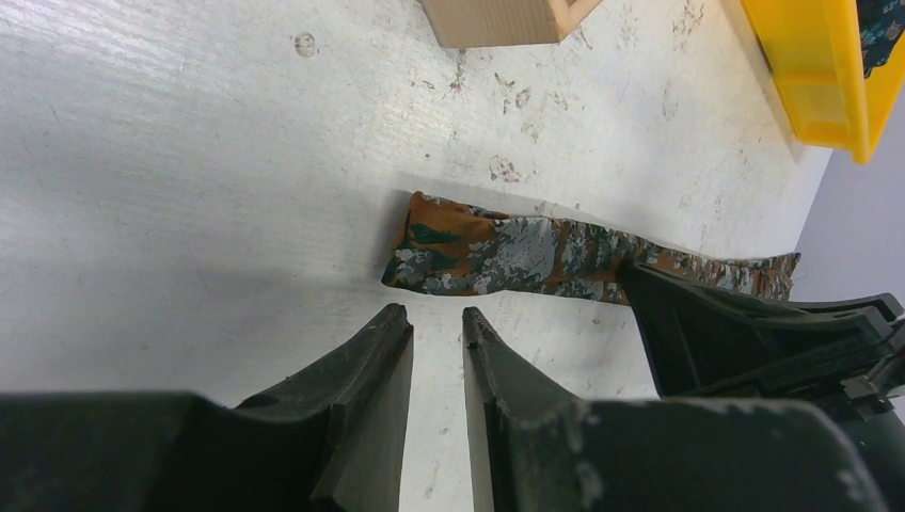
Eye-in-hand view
Is the brown-rust speckled fabric necktie at pixel (473,251) less than 4.3in away from the gripper tips or not? True or false?
True
